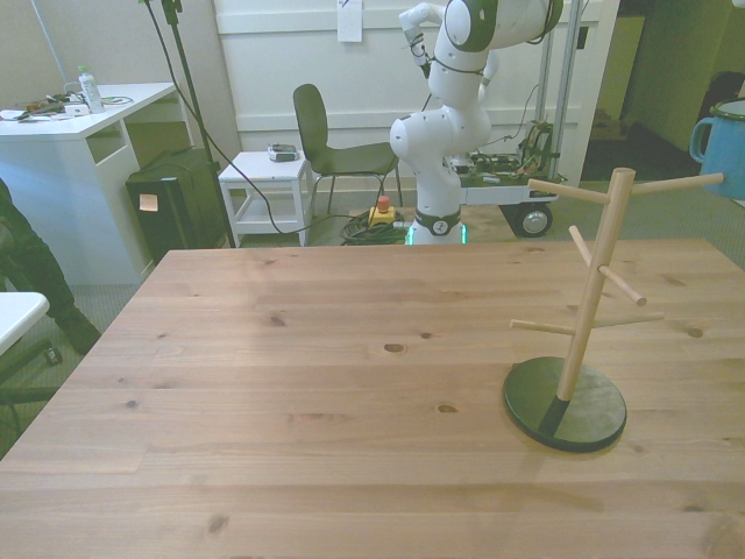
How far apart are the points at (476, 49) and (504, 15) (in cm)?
6.3
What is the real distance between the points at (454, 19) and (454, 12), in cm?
1.0
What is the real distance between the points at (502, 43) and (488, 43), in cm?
3.2
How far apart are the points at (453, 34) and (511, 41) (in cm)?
10.4
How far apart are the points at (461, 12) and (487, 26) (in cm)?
4.8
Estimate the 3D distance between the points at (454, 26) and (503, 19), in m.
0.079
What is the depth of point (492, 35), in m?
0.747
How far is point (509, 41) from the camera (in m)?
0.774
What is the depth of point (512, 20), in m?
0.741
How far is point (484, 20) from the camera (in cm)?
72.3
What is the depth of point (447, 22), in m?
0.767
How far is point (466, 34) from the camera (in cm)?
74.5
